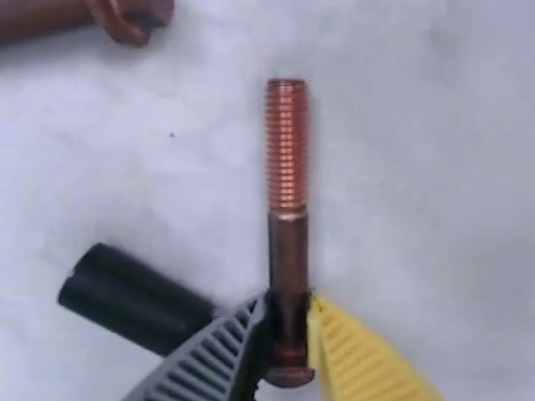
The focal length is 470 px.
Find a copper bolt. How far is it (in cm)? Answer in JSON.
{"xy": [287, 190], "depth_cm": 11.0}
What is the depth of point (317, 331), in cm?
11.1
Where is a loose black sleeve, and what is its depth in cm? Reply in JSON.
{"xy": [134, 300], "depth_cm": 11.5}
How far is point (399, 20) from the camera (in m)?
0.101
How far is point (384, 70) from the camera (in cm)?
10.5
